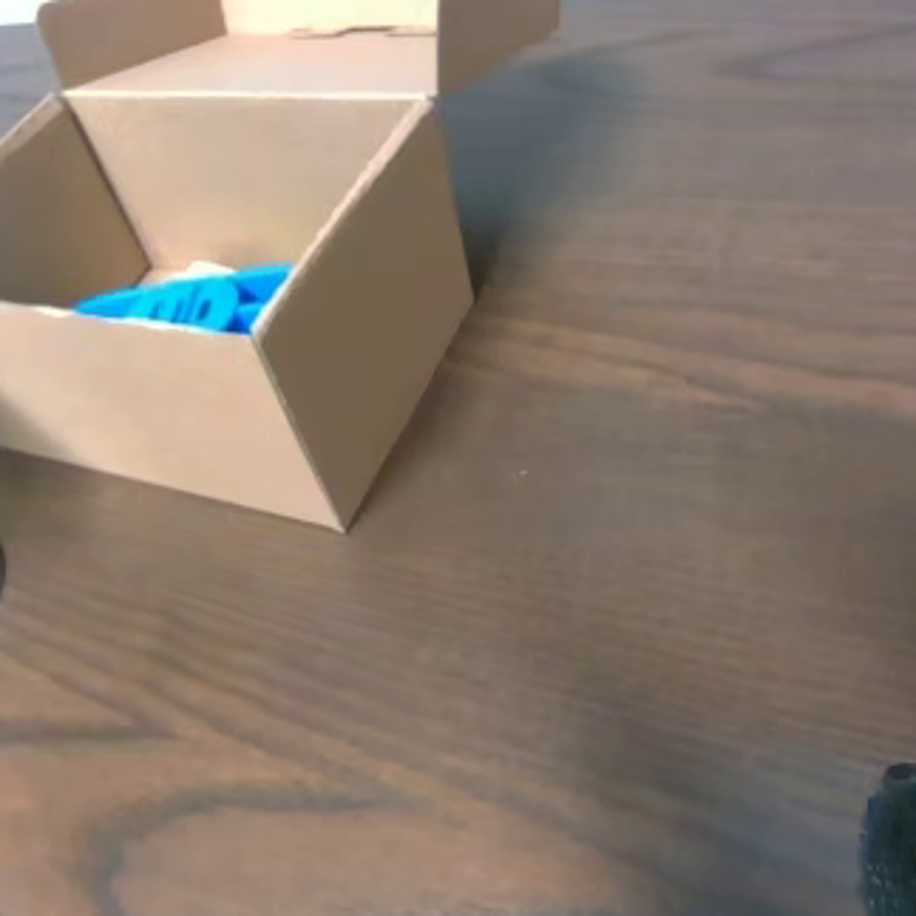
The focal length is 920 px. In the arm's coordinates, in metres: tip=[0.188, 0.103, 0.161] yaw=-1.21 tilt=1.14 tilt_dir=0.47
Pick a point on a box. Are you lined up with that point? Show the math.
Box: at (233, 143)
Where the gripper would land if it went straight down: below the picture
Gap right in the picture ≈ -0.101 m
Gap up in the picture ≈ 0.342 m
Picture right, in the arm's axes = (cos(yaw), sin(yaw)) = (cos(-1.21), sin(-1.21)) = (0.353, -0.936)
Picture up, in the arm's axes = (-sin(yaw), cos(yaw)) = (0.936, 0.353)
Move = gap right · picture right + gap up · picture up = -0.101 · (0.353, -0.936) + 0.342 · (0.936, 0.353) = (0.284, 0.215) m
New position = tip + move = (0.188, 0.103) + (0.284, 0.215) = (0.472, 0.318) m
Length of the move = √(0.284² + 0.215²) = 0.356 m
Lined up (within 0.02 m)? 0.356 ≥ 0.02, so no
